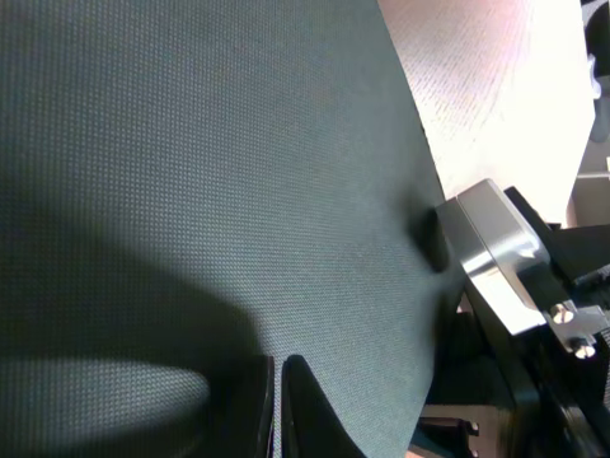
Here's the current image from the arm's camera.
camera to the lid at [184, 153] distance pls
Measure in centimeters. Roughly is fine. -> 7 centimeters
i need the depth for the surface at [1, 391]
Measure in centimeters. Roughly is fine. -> 5 centimeters
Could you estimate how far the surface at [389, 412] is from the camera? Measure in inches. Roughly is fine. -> 5 inches
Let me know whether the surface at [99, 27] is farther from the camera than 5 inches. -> No
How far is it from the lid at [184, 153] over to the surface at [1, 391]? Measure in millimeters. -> 45 millimeters
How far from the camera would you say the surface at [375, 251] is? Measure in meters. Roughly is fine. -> 0.12 meters
